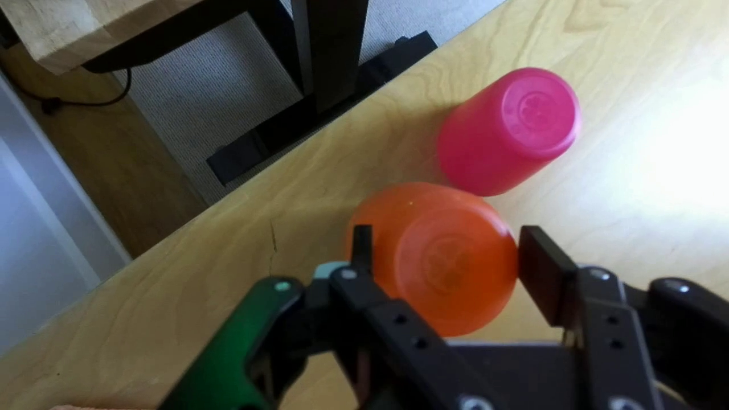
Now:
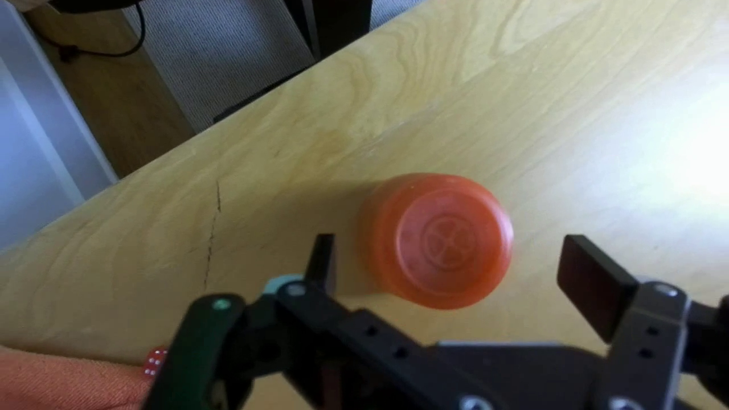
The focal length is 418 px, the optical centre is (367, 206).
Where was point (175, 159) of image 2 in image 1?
[229, 205]
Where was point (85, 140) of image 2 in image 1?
[74, 191]
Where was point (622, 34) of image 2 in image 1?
[619, 62]
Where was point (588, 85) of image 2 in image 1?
[595, 109]
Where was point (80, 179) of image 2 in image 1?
[73, 230]
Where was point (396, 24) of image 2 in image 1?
[422, 66]
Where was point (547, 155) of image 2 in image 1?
[568, 174]
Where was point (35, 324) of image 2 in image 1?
[102, 379]
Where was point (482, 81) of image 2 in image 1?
hidden
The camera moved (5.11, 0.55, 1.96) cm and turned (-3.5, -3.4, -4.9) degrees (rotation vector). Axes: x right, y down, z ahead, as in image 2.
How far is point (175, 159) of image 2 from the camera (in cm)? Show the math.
Same point in image 1: (229, 205)
Lens distortion: small
Without the rotation = (229, 205) rotated by (3.5, 3.4, 4.9) degrees = (257, 169)
Shift in x = 257 − 175 = 82 px
Pixels from centre = 257 − 367 = -110 px
Depth = (focal length × move right − pixels from centre × move ahead) / shift = (418 × 5.11 − (-110) × 1.96) / 82 = (2135.98 − (-215.6)) / 82 = 2351.58 / 82 = 28.7 cm
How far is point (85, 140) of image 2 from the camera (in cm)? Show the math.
Same point in image 1: (74, 191)
Lens distortion: small
Without the rotation = (74, 191) rotated by (3.5, 3.4, 4.9) degrees = (111, 143)
Shift in x = 111 − 85 = 26 px
Pixels from centre = 111 − 367 = -256 px
Depth = (focal length × move right − pixels from centre × move ahead) / shift = (418 × 5.11 − (-256) × 1.96) / 26 = (2135.98 − (-501.76)) / 26 = 2637.74 / 26 = 101.5 cm
